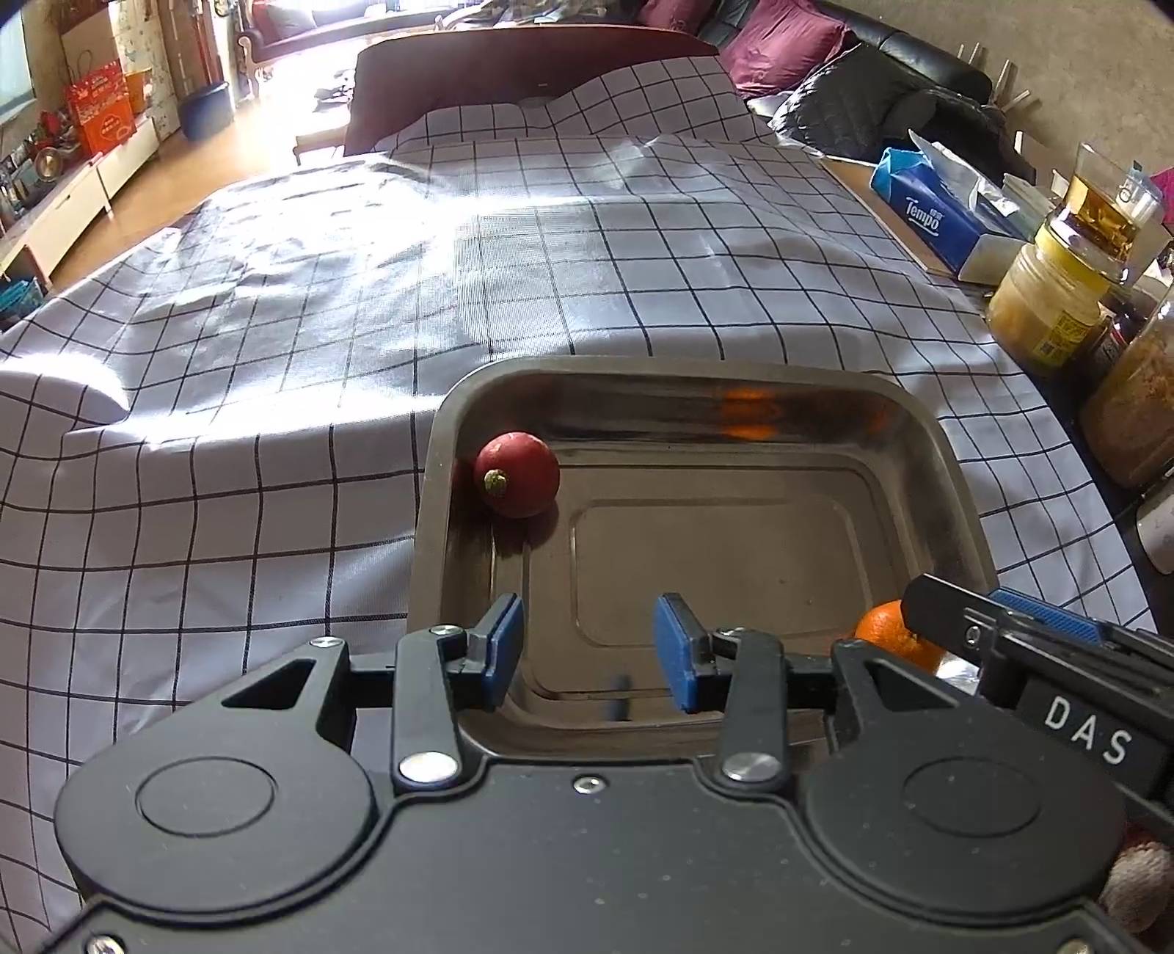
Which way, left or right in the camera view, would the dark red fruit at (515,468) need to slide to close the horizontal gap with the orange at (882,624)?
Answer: right
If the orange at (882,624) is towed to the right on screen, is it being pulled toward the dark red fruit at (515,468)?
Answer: no
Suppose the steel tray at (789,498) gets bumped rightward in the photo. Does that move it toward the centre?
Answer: no
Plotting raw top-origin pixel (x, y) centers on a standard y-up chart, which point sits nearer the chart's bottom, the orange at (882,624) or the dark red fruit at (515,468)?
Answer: the dark red fruit
